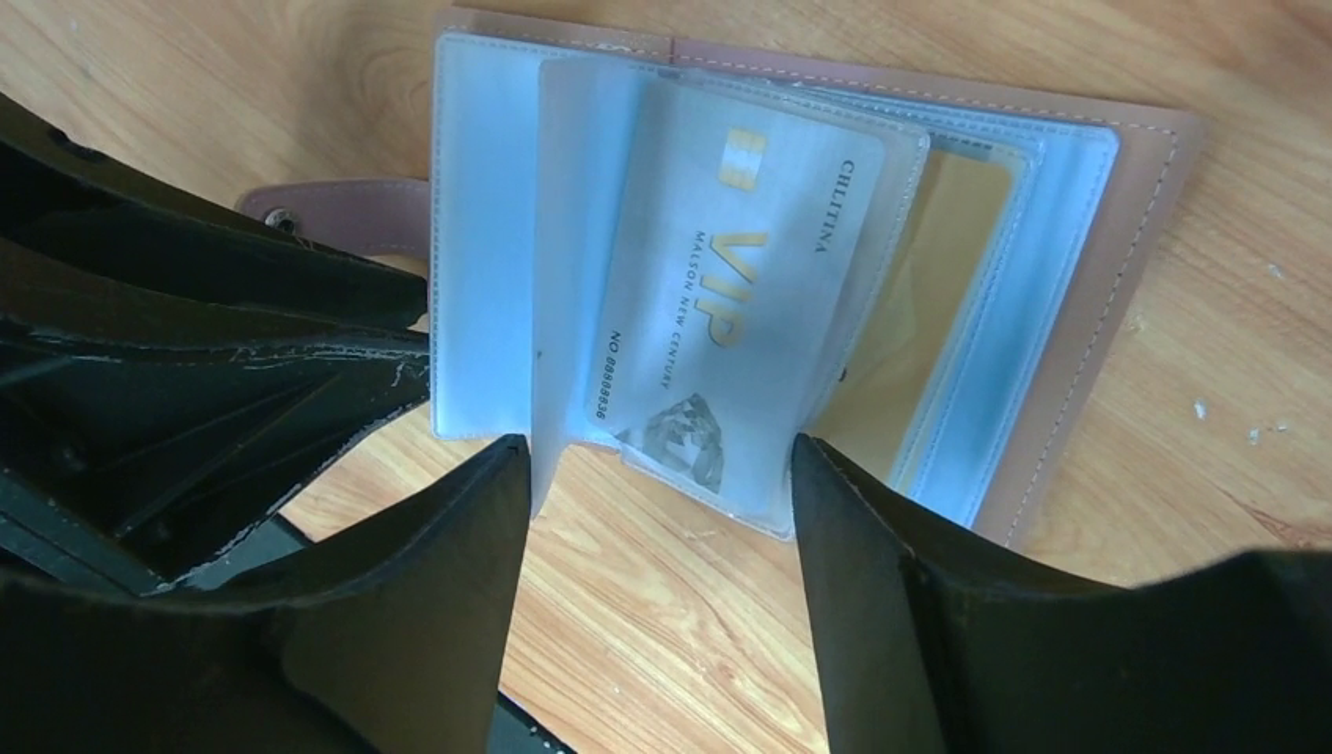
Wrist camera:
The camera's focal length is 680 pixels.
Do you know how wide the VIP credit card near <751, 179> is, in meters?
0.050 m
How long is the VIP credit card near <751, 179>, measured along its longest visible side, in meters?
0.086 m
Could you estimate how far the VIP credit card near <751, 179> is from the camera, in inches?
5.3 in
